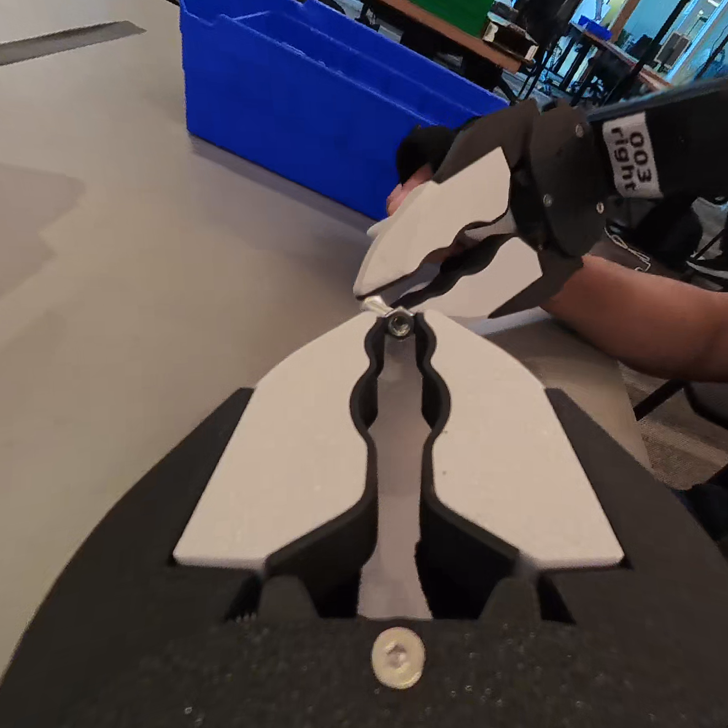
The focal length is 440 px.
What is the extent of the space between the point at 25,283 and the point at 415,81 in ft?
1.438

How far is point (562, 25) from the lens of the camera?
2.976 meters

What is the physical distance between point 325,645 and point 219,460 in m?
0.039

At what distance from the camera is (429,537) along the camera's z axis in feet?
0.247

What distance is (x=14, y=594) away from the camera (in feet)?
0.551

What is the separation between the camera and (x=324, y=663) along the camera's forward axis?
0.165 feet

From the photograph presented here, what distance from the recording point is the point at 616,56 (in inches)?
146.39

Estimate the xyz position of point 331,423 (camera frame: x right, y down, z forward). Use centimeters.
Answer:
(-0.6, 1.1, 8.7)

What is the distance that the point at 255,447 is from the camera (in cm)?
8.3

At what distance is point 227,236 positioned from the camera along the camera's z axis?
33.0 cm

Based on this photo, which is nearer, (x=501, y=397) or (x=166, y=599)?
(x=166, y=599)

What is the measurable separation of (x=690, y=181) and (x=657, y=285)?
0.233 meters

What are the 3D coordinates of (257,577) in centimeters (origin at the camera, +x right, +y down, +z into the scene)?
(-1.4, 2.9, 6.4)

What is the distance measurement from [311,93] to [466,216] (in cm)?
23.4

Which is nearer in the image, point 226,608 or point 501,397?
point 226,608

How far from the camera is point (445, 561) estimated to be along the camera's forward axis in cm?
7.4

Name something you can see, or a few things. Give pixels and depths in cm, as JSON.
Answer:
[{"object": "small silver nut", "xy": [400, 327], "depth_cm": 13.7}, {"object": "grey table", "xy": [19, 364], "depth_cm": 22.1}, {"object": "blue bin", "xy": [311, 95], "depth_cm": 34.6}]
